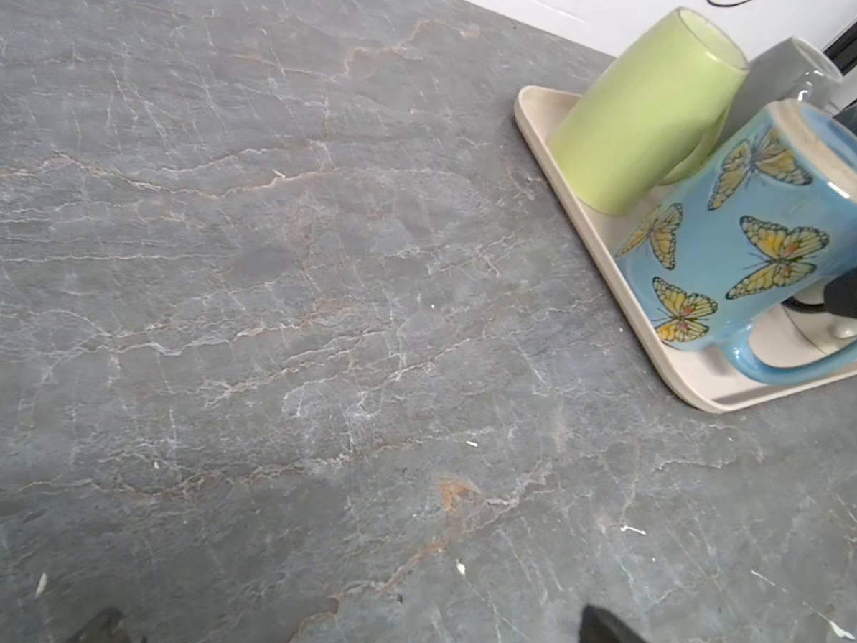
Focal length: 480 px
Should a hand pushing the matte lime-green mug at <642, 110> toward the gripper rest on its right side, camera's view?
Yes.
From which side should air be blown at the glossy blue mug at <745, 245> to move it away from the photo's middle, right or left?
Left.
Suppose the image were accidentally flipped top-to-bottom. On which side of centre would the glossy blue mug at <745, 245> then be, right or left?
Right.
